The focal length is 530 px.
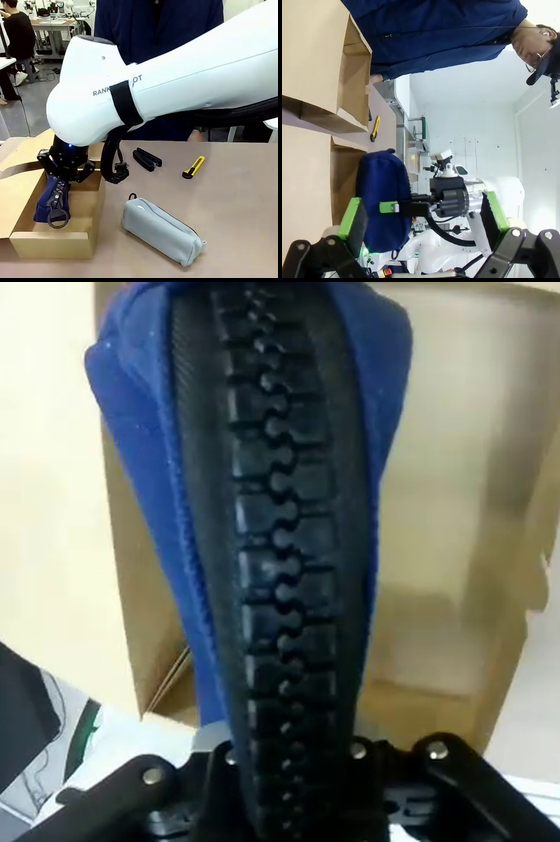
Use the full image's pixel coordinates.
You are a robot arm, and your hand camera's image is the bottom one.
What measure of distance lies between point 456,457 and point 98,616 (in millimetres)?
201

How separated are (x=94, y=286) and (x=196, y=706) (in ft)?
0.701

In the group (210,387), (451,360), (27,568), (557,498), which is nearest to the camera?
(210,387)

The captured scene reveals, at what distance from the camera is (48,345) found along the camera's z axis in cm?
20.7

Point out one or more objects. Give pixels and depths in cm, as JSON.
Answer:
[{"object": "navy pouch", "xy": [255, 489], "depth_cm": 6.9}, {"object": "box", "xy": [473, 489], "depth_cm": 25.3}]

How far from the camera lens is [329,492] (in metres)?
0.070

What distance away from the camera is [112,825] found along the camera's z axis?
90mm

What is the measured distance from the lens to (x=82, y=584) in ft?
0.855

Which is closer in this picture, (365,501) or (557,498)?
(365,501)

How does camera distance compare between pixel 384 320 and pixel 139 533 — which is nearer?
pixel 384 320

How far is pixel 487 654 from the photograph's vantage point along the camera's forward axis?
28.5cm

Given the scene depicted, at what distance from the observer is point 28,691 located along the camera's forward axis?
1850mm

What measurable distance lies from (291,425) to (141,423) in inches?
1.70

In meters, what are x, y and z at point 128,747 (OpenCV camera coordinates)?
(-0.148, 0.185, 0.481)

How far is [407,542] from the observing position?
0.906 feet

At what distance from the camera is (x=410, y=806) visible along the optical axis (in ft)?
0.337

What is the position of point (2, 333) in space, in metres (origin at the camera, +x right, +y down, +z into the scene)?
(-0.141, -0.117, 0.224)

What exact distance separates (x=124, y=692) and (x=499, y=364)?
0.854 feet
